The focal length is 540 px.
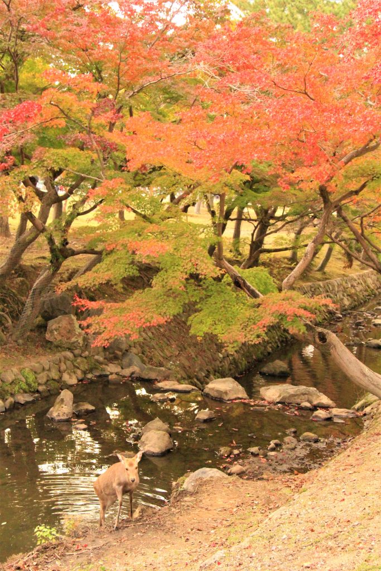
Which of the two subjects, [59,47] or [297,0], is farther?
[297,0]

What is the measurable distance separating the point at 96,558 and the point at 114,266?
30.6 feet

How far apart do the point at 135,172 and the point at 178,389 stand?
700cm

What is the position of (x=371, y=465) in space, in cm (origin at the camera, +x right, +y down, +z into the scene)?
(320, 317, 948)

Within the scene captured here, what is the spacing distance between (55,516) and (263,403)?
8.13 m

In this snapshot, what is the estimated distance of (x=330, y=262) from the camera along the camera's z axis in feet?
127

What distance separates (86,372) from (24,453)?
229 inches

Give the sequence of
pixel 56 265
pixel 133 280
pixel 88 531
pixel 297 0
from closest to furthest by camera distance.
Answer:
pixel 88 531 < pixel 56 265 < pixel 133 280 < pixel 297 0

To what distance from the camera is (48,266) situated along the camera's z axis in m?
17.4

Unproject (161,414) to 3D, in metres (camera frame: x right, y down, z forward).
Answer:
(-0.82, 3.63, 15.19)

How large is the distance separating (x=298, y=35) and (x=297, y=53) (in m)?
0.95

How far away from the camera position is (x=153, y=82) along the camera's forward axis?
608 inches

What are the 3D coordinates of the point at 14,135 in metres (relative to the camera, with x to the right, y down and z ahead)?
(-4.37, -3.71, 13.32)

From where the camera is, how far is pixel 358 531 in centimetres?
633

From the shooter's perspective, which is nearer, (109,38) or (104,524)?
(104,524)

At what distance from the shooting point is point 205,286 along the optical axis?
52.1 feet

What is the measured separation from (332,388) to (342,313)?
13.7 m

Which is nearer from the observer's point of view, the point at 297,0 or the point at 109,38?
the point at 109,38

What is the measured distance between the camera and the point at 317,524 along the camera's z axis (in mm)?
7000

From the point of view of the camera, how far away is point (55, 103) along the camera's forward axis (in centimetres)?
1377

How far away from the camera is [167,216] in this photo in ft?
47.9

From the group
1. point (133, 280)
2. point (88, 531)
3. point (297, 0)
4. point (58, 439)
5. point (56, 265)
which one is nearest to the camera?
point (88, 531)

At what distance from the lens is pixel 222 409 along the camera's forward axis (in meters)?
15.6
